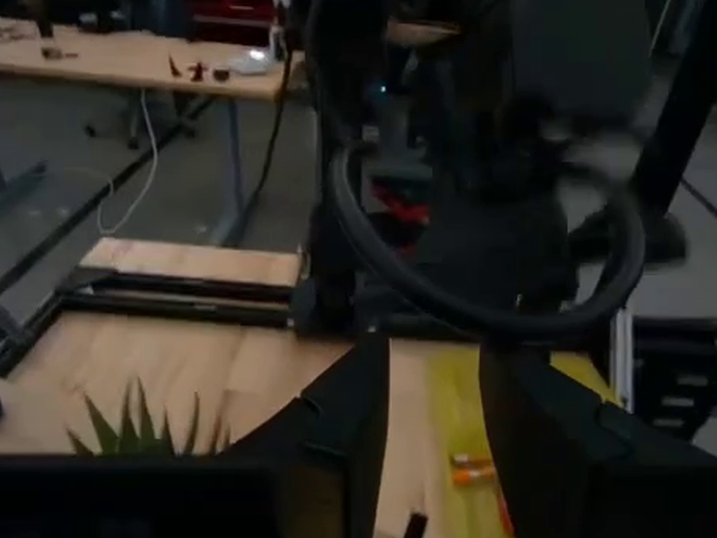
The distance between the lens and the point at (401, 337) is 0.69 m.
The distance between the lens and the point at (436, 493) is 0.50 m.
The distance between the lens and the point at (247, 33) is 3.99 m.
